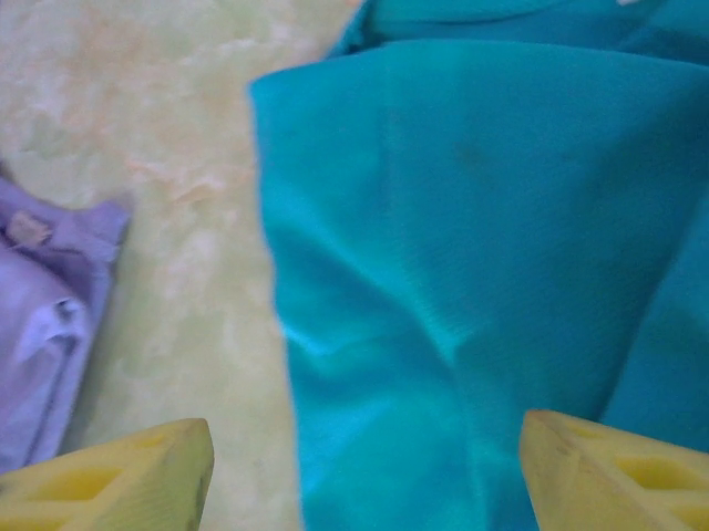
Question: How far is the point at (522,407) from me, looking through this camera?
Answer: 11 centimeters

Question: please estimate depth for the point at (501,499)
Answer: 11 centimeters

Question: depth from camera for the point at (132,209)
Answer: 21 centimeters

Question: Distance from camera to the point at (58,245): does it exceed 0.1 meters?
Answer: Yes

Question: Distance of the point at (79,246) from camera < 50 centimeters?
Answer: Yes

